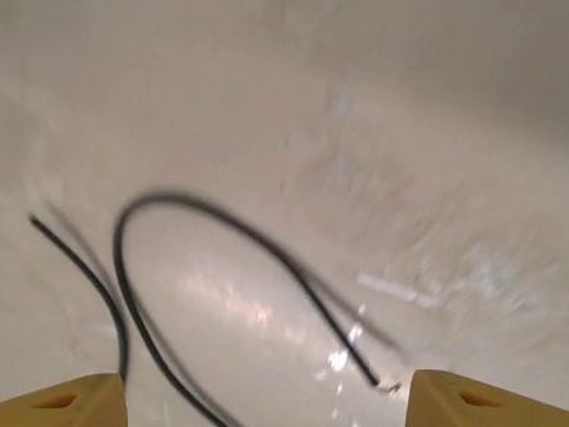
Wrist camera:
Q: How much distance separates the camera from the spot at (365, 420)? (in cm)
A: 19.8 centimeters
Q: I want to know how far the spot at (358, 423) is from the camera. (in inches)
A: 7.9 inches
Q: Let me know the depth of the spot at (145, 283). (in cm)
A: 22.0 centimeters
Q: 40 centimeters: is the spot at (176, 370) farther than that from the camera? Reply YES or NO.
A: NO
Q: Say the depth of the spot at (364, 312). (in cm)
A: 19.2 centimeters
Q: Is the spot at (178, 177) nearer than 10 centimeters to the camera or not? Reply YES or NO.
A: NO
